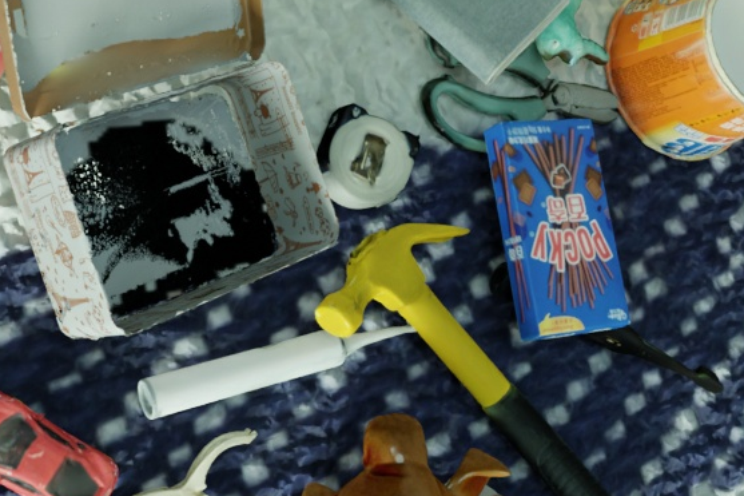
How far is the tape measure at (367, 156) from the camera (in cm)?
86.2
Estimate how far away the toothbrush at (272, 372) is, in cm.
82.3
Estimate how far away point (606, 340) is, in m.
0.912
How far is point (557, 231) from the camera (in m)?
0.877
